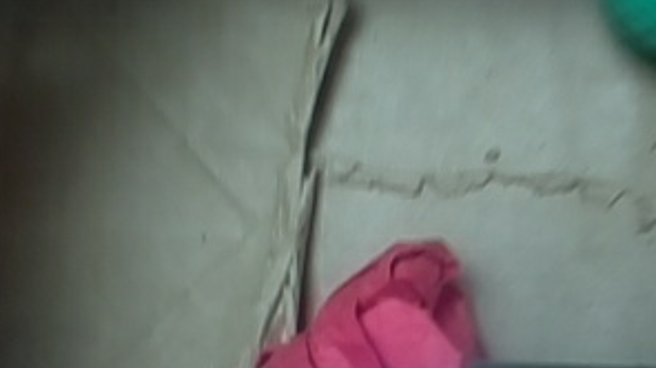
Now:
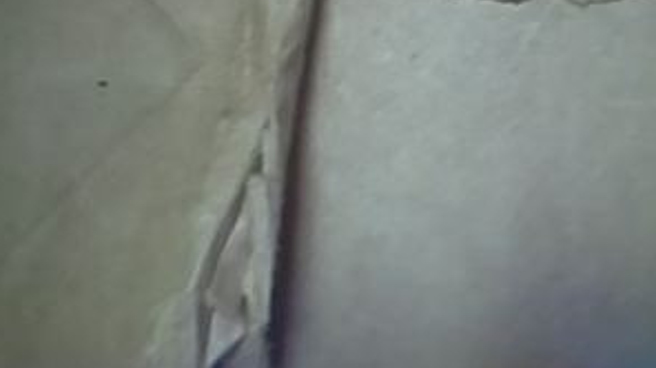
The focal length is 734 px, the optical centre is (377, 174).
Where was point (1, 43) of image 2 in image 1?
[146, 214]
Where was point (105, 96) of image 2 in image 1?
[205, 243]
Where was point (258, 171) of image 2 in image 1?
[287, 284]
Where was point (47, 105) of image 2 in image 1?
[173, 248]
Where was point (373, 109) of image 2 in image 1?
[344, 250]
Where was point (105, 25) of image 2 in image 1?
[204, 206]
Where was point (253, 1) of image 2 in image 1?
[283, 197]
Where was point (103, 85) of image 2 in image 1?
[203, 238]
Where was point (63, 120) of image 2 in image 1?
[182, 256]
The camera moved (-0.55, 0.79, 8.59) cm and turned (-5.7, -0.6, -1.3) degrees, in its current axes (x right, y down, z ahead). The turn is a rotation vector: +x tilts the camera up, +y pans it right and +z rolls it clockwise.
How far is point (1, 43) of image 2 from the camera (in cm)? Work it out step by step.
In image 1: (146, 214)
Lens distortion: too large to triangulate
Depth by eye: about 9.4 cm
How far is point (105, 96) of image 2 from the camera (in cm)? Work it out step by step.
In image 1: (205, 243)
Lens distortion: small
Without the rotation = (205, 243) rotated by (5.7, 0.6, 1.3) degrees = (213, 166)
Parallax in x = 213 - 105 = 108 px
Pixels from centre = 213 - 377 = -164 px
Depth = (focal length * move right - pixels from centre * move ahead) / parallax = (734 * (-0.55) - (-164) * 8.59) / 108 = (-403.7 - (-1408.76)) / 108 = 1005.06 / 108 = 9.3 cm
